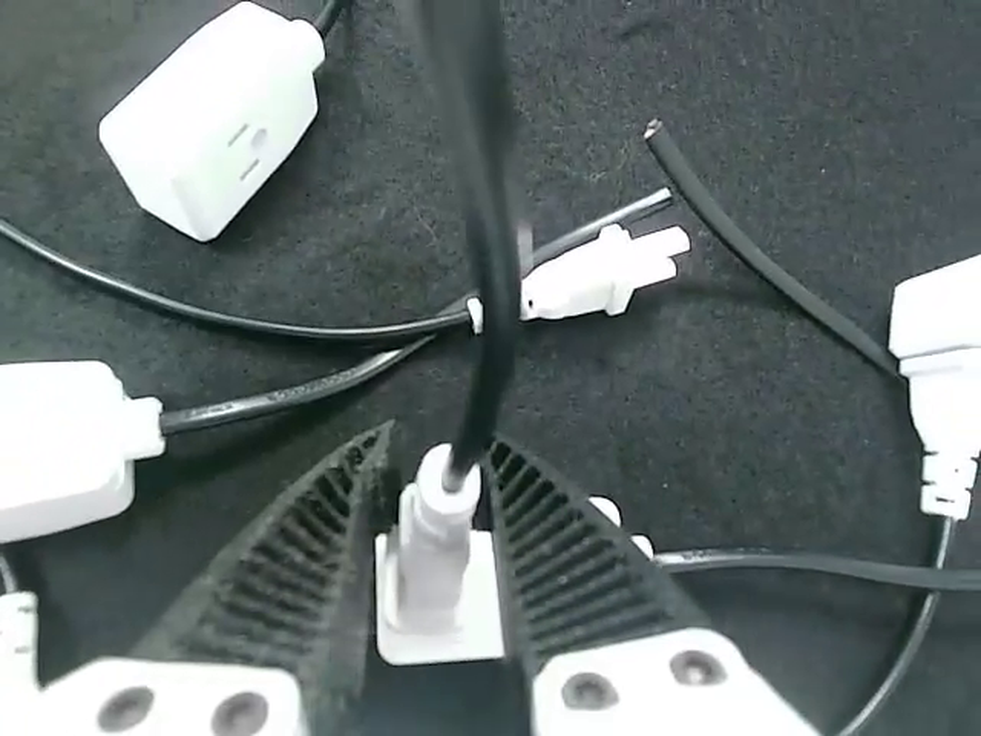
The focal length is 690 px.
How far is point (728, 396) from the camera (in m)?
0.169
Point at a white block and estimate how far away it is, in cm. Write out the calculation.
Pixel: (54, 445)
Opposite edges: (82, 361), (82, 523)
Size in the image = 523 - 361 = 162 px
Real size ≈ 3.1 cm
Distance from the camera = focal length * real size / size in the image = 690 * 3.1 / 162 = 13.2 cm
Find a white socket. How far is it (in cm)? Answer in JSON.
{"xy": [216, 115], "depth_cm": 14.4}
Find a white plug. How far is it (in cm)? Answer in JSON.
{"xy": [437, 589], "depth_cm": 12.2}
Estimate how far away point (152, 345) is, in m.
0.154
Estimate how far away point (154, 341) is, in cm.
15.4
